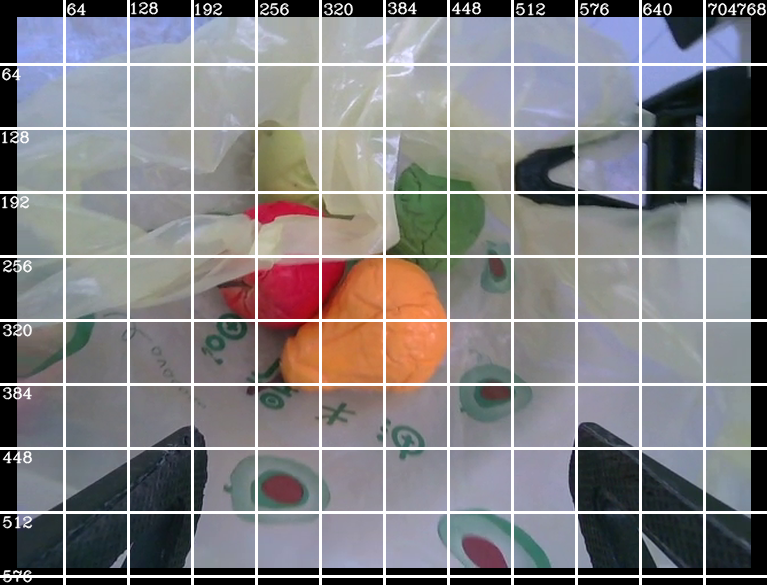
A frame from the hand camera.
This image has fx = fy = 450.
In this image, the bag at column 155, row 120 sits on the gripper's left.
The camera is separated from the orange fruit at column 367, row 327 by 21.7 cm.
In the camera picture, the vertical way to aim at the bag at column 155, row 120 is up.
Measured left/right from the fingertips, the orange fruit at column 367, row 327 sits 0.9 cm to the left.
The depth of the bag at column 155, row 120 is 17.5 cm.
